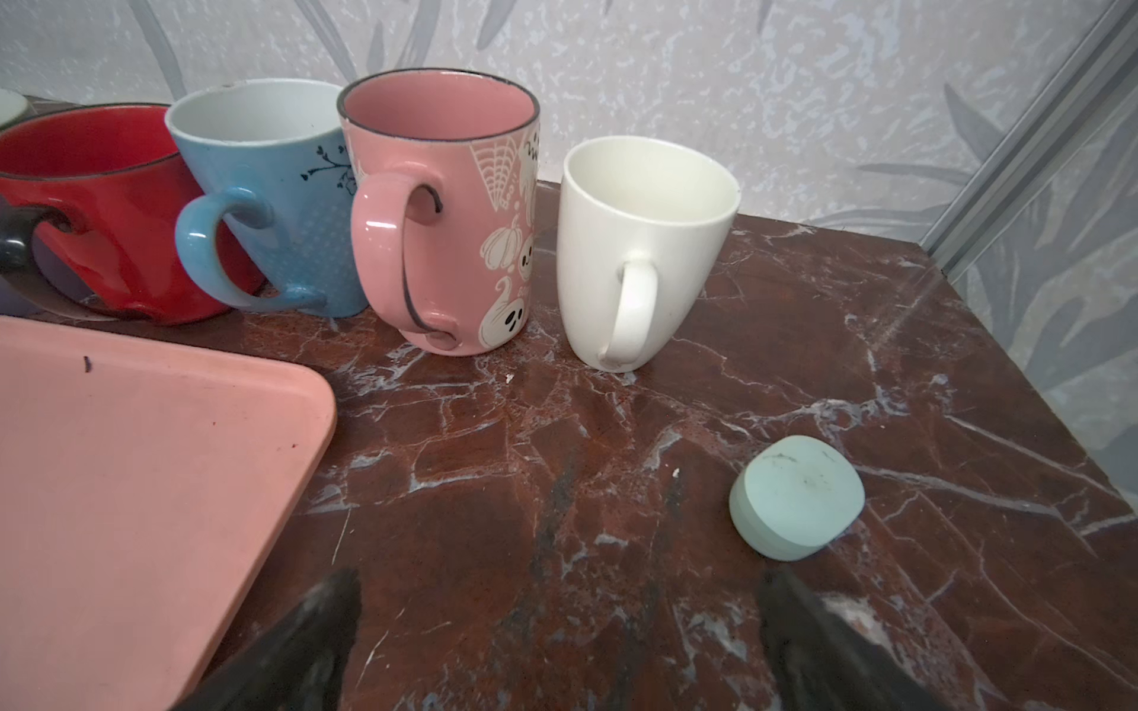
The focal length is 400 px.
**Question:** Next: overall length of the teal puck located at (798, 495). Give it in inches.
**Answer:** around 2.4 in

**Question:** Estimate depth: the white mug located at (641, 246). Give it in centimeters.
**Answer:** Looks like 16.3 cm.

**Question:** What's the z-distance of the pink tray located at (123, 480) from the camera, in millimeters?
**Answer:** Close to 173 mm.

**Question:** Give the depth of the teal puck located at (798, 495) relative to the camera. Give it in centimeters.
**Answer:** I'd estimate 17.1 cm.

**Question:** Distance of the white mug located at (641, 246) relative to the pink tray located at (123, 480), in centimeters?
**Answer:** approx 24.0 cm

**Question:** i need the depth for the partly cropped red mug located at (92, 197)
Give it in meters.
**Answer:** It's 0.176 m away.

